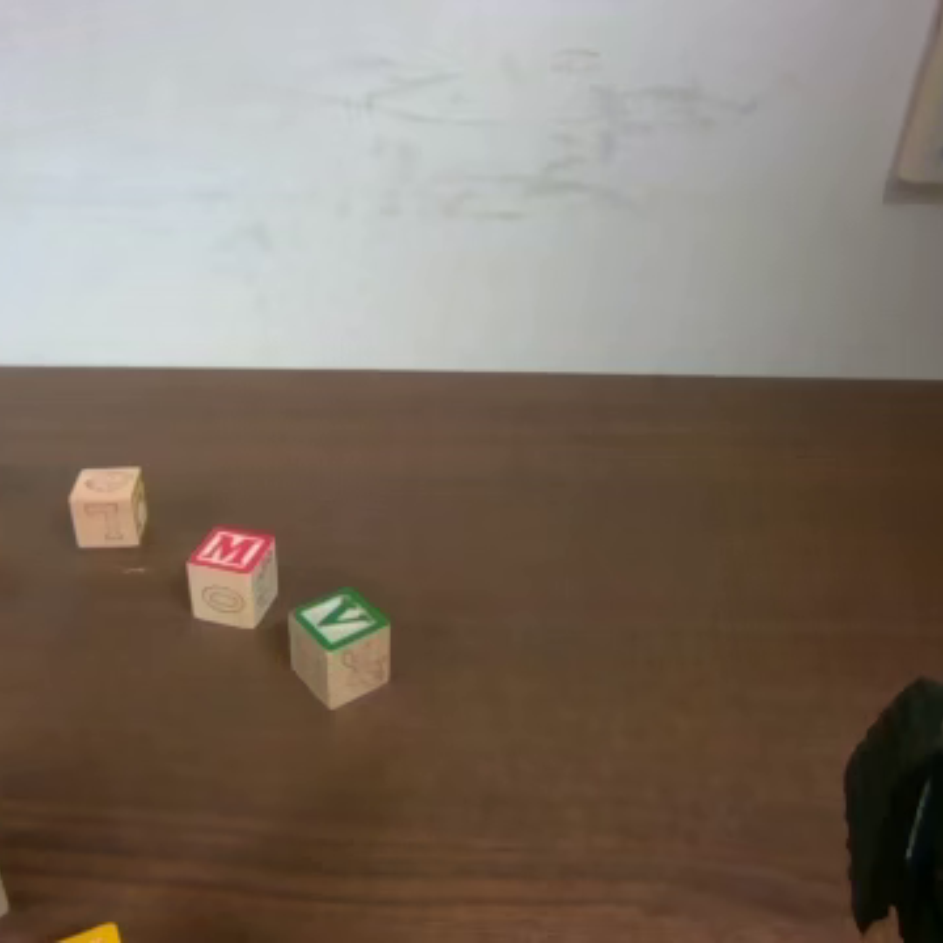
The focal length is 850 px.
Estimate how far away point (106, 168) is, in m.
0.558
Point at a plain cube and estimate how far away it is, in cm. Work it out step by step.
Pixel: (108, 493)
Opposite edges: (107, 470), (107, 546)
Span in pixels = 546 − 470 = 76 px
Actual span ≈ 3.8 cm
Depth = focal length × actual span ÷ span in pixels = 850 × 3.8 ÷ 76 = 42.5 cm
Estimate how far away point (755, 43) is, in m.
0.512
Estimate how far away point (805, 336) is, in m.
0.602
